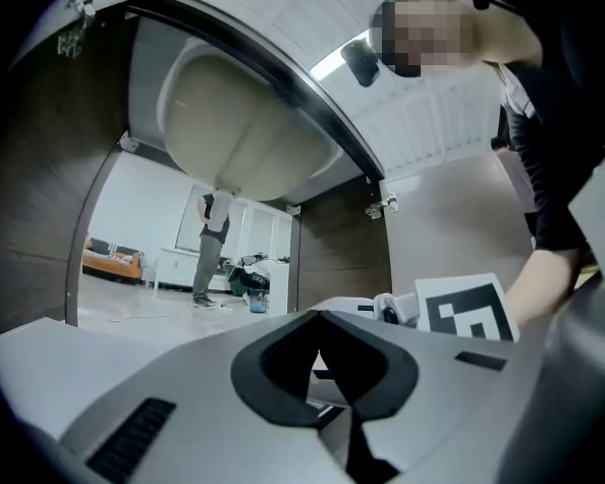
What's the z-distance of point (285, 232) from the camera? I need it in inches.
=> Close to 201.8 inches.
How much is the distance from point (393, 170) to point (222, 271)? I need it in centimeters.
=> About 486.3 centimeters apart.
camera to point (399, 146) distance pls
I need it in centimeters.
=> It's about 240.2 centimeters away.
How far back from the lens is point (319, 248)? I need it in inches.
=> I'd say 23.1 inches.
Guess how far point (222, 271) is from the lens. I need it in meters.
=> About 3.724 meters from the camera.
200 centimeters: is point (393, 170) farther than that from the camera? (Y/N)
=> Y
